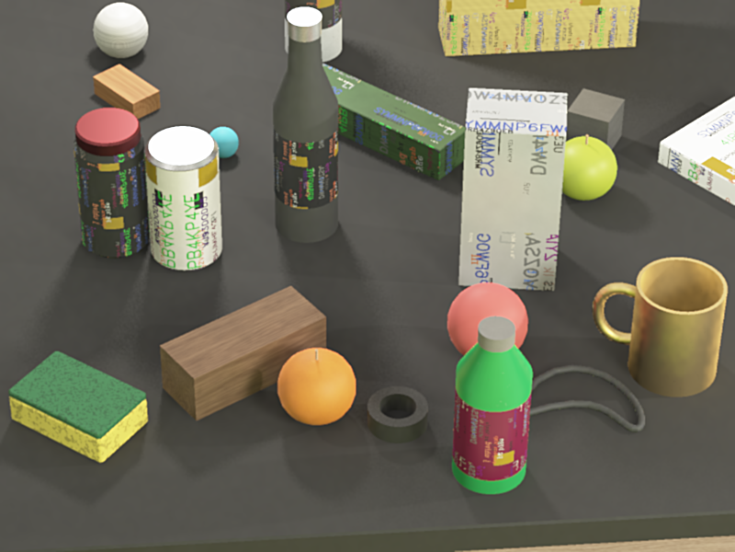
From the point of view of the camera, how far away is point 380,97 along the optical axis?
227.2 cm

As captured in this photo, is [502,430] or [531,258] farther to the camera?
[531,258]

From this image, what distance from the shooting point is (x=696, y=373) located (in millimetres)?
1972

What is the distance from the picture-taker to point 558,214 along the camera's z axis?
2041 millimetres

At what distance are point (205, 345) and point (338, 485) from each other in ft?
0.57

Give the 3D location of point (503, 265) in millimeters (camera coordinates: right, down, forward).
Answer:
(124, -10, 2082)

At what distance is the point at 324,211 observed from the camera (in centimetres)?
213.3

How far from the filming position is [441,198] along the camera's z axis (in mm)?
2205

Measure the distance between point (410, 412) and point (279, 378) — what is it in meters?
0.12

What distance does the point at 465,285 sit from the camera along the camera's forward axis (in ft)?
6.89

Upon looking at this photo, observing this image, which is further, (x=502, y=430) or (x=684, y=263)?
(x=684, y=263)

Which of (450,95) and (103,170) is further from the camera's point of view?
(450,95)

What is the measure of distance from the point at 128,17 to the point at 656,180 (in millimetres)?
571

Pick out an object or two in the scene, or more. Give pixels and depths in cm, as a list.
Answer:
- jar (111,182): 206.6 cm
- box (512,188): 202.6 cm

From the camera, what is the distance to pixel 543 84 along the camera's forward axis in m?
2.36

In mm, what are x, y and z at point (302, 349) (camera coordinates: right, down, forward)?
(-57, 64, 1993)

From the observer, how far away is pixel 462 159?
7.377ft

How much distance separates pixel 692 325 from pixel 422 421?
243 mm
